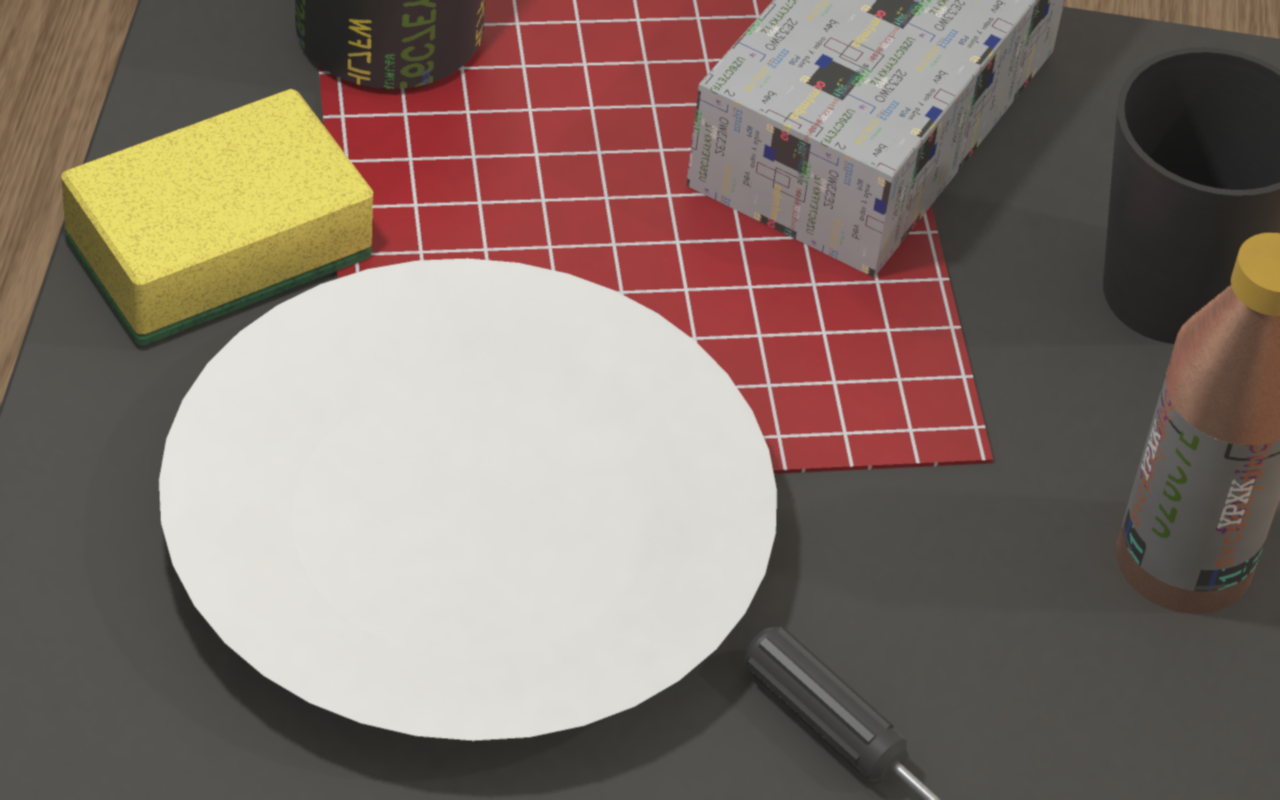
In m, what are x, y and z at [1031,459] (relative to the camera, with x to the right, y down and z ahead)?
(0.163, 0.025, 1.453)

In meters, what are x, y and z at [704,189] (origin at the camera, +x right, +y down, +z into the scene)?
(0.028, -0.092, 1.531)

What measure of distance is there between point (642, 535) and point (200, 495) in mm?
177

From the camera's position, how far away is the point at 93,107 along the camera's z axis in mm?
2405

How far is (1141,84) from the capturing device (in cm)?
146.1

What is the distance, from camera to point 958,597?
4.604 feet

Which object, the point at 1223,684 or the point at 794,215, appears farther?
the point at 794,215

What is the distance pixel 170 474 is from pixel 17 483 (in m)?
0.069

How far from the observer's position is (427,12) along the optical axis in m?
1.524

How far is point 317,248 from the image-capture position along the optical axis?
57.85 inches

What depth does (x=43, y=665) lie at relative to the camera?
134.8cm

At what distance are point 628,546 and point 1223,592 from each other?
0.785ft

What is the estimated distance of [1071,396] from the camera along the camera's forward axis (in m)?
1.478

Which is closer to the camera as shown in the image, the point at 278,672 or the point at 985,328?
the point at 278,672

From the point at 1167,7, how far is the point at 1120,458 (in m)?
1.156

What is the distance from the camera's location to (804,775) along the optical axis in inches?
52.81

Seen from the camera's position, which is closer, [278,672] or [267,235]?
[278,672]
